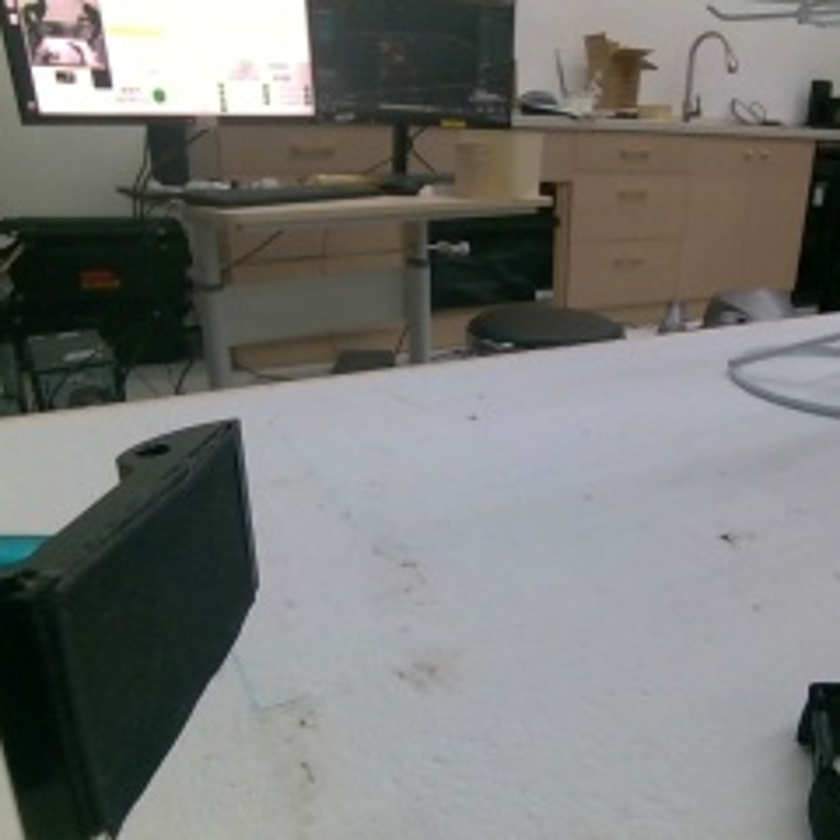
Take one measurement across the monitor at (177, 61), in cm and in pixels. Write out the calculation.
Real size ≈ 58.9 cm
Edge pixels: (8, 61), (309, 61)
Size in pixels = 309 - 8 = 301 px
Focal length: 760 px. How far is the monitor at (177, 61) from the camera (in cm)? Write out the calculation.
Depth = focal length · real size / size in pixels = 760 · 58.9 / 301 = 148.7 cm
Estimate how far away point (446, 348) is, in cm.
291.0
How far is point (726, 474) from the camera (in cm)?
33.0
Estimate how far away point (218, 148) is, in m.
2.327
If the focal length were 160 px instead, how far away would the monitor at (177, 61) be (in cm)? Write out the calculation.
Depth = focal length · real size / size in pixels = 160 · 58.9 / 301 = 31.3 cm
